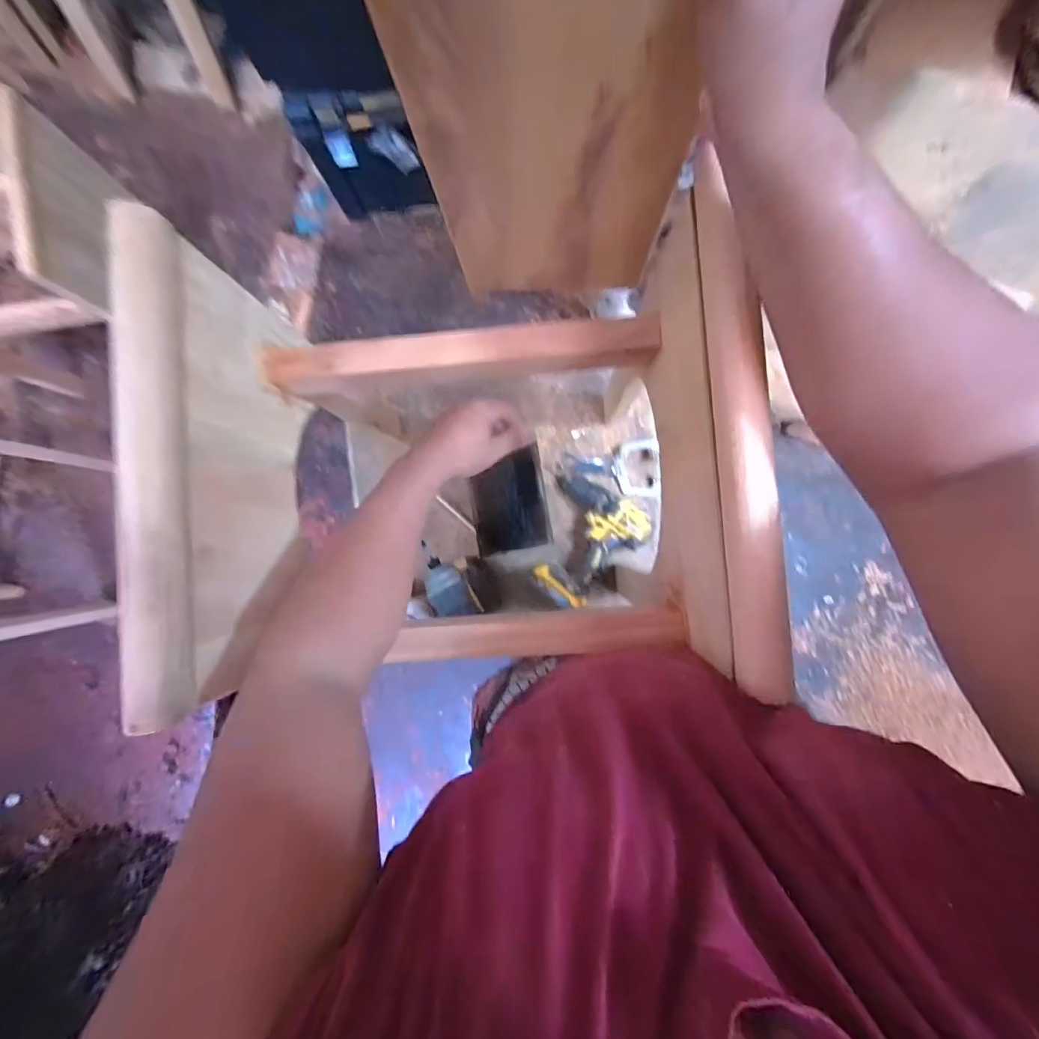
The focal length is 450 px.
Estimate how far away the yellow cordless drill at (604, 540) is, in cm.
82.7
